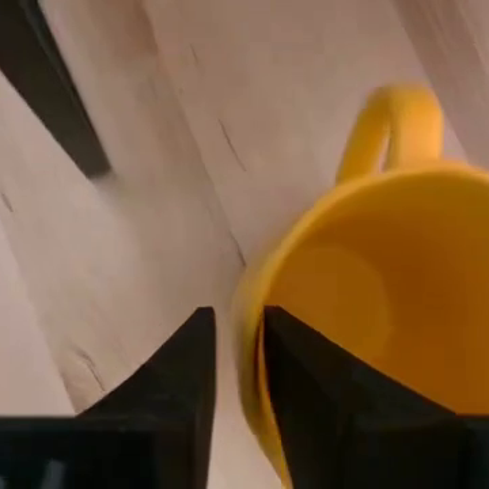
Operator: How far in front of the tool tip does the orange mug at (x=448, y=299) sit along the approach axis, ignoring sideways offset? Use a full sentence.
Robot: The axial distance from the jaws to the orange mug at (x=448, y=299) is 3.5 cm.
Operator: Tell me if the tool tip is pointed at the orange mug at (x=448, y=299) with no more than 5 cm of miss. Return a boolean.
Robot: false
